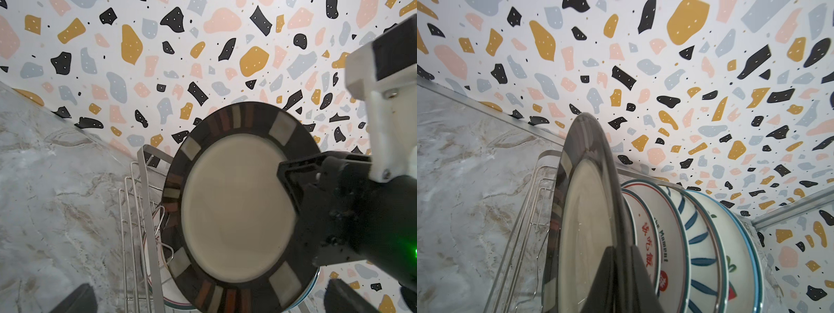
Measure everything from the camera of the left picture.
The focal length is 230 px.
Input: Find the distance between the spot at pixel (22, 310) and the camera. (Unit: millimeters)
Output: approximately 223 mm
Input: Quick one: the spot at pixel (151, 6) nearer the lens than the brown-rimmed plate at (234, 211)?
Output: no
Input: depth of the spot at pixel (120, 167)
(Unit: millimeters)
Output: approximately 490 mm
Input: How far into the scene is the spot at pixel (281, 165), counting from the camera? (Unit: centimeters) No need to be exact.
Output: approximately 23 cm
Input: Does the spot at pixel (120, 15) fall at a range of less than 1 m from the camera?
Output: yes
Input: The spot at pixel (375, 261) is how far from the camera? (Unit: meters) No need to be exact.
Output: approximately 0.14 m
